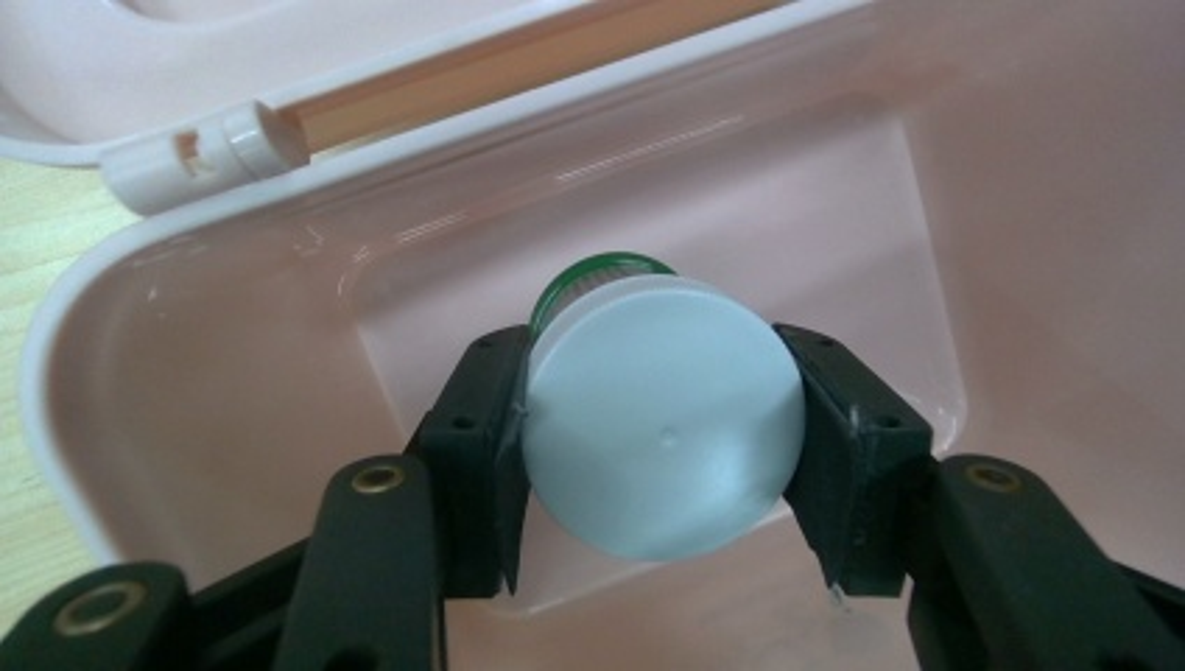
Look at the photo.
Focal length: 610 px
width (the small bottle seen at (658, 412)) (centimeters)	4.3
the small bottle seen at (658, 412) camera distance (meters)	0.086
